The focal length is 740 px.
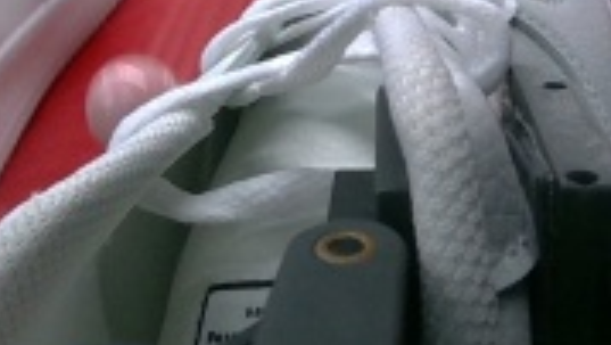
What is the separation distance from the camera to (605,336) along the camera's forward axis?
0.261 feet

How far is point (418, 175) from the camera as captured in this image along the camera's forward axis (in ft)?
0.28

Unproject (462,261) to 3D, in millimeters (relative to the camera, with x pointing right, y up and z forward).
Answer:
(17, -9, 79)

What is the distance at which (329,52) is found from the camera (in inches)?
5.50

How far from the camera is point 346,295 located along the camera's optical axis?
0.228ft

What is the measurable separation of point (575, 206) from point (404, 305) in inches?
0.89

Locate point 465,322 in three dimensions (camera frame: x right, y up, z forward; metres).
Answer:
(0.017, -0.015, 0.078)

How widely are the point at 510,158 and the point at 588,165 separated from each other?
0.01m

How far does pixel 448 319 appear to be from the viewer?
78 millimetres

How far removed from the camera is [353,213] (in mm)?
88

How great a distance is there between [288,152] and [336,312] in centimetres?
8.1

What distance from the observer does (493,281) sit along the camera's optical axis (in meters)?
0.08

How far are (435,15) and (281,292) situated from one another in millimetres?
77

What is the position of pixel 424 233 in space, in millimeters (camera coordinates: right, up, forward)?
(13, -7, 81)

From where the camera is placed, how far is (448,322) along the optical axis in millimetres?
78

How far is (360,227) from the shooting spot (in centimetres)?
7.9

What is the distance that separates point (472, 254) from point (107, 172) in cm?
4.9
